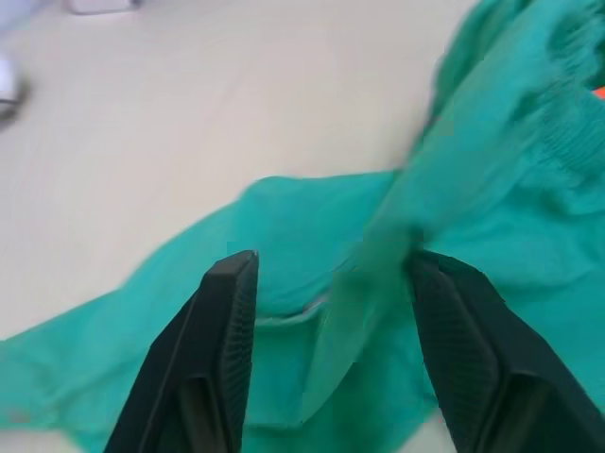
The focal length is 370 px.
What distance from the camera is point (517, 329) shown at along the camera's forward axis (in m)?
0.064

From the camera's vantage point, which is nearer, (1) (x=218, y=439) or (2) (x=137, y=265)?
(1) (x=218, y=439)

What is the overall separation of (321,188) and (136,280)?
0.410 ft

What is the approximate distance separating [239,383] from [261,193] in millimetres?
173

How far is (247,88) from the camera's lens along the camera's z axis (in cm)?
35.5

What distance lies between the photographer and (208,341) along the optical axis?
0.065 m

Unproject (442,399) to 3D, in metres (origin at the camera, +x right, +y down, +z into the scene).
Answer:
(0.029, 0.036, 0.077)

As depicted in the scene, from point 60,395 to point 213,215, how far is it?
0.125m

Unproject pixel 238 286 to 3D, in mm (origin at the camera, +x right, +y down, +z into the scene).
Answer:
(-14, 12, 78)

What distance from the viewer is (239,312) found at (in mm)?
76

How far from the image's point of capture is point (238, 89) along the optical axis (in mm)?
356

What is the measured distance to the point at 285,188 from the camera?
9.36 inches

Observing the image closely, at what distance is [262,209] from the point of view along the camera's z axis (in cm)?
23.3

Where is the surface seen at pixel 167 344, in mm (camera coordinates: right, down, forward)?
(-24, 21, 67)

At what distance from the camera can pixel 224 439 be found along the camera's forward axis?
0.067 meters

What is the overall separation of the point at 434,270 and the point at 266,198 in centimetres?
16.4

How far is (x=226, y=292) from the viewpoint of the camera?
0.075 metres

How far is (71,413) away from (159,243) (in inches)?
4.17

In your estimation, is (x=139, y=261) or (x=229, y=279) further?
(x=139, y=261)

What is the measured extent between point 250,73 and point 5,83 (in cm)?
24.4
